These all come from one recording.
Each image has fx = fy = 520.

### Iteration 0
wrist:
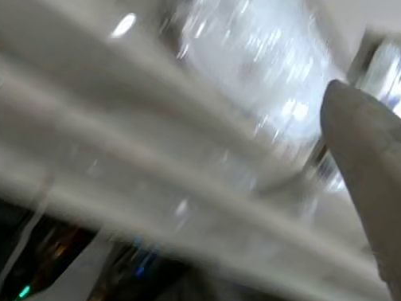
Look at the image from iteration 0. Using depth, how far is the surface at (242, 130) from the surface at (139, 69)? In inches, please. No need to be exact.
About 7 inches


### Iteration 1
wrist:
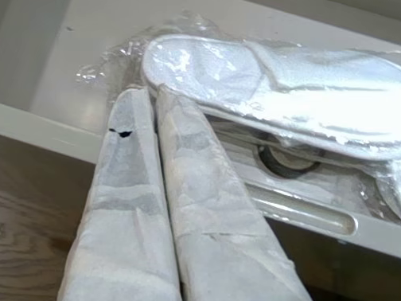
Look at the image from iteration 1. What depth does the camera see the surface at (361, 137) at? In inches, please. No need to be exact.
About 20 inches

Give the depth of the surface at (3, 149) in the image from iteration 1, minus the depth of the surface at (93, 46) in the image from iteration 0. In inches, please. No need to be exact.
-5 inches

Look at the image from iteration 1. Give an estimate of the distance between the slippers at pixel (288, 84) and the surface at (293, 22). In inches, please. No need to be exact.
About 5 inches

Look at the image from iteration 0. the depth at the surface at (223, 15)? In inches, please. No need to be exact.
About 18 inches

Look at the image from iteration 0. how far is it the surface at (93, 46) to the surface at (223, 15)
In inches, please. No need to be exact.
About 5 inches

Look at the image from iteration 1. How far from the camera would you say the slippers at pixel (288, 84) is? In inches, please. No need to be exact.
About 20 inches

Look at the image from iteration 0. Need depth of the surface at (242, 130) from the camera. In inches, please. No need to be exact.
About 24 inches

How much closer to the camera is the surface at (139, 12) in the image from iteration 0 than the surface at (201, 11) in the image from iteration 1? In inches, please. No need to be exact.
5 inches

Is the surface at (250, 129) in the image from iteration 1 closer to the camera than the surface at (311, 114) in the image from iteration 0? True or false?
True

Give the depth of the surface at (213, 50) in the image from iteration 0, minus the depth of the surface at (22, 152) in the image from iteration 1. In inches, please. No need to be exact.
6 inches

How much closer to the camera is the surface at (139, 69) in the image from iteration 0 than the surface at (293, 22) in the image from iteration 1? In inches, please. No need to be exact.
4 inches

